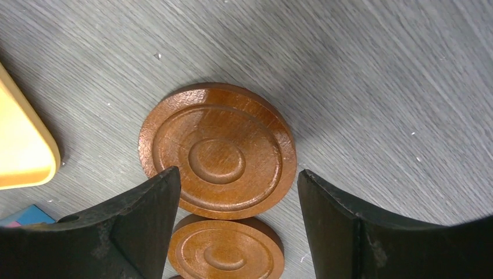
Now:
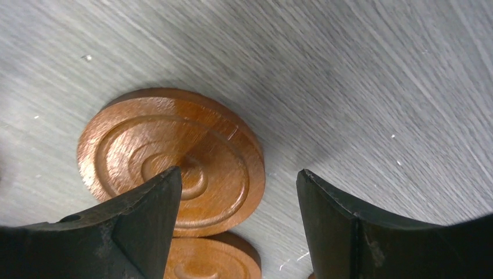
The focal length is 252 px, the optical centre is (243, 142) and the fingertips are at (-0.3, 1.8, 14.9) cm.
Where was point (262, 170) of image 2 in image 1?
[294, 158]
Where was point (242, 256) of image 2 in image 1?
[268, 243]
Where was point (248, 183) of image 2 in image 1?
[281, 170]
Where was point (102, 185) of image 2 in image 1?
[154, 165]
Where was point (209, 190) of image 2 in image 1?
[245, 175]
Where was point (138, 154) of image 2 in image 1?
[188, 139]
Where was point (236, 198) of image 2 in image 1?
[268, 184]
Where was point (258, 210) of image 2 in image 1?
[286, 198]
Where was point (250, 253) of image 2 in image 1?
[276, 241]
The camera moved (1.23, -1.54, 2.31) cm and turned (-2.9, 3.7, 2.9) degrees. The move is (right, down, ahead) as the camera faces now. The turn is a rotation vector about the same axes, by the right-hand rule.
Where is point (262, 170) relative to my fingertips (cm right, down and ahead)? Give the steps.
In image 1: (294, 158)
Lens distortion: small
Without the rotation = (294, 158) rotated by (2.9, -3.7, -2.9) degrees = (278, 143)
Parallax in y = 143 − 170 = -27 px
Pixels from centre = 143 − 142 = 1 px
Depth = (focal length × move down − pixels from centre × move ahead) / parallax = (252 × (-1.54) − 1 × 2.31) / (-27) = (-388.08 − 2.31) / (-27) = -390.39 / (-27) = 14.5 cm
Right of the camera = (x − centre x) × depth / focal length = (262 − 243) × 14.5 / 252 = 1.1 cm
Down from the camera = (y − centre y) × depth / focal length = (170 − 142) × 14.5 / 252 = 1.6 cm
Offset = (right, down, depth) − fingertips = (1.1, 1.6, 14.5) − (-0.3, 1.8, 14.9) = (1.4, -0.2, -0.4) cm
Between the fingers? yes
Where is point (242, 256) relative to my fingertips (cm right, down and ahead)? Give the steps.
In image 1: (268, 243)
Lens distortion: small
Without the rotation = (268, 243) rotated by (2.9, -3.7, -2.9) degrees = (256, 227)
Parallax in y = 227 − 256 = -29 px
Pixels from centre = 227 − 142 = 85 px
Depth = (focal length × move down − pixels from centre × move ahead) / parallax = (252 × (-1.54) − 85 × 2.31) / (-29) = (-388.08 − 196.35) / (-29) = -584.43 / (-29) = 20.2 cm
Right of the camera = (x − centre x) × depth / focal length = (242 − 243) × 20.2 / 252 = -0.1 cm
Down from the camera = (y − centre y) × depth / focal length = (256 − 142) × 20.2 / 252 = 9.1 cm
Offset = (right, down, depth) − fingertips = (-0.1, 9.1, 20.2) − (-0.3, 1.8, 14.9) = (0.2, 7.3, 5.3) cm
Between the fingers? no
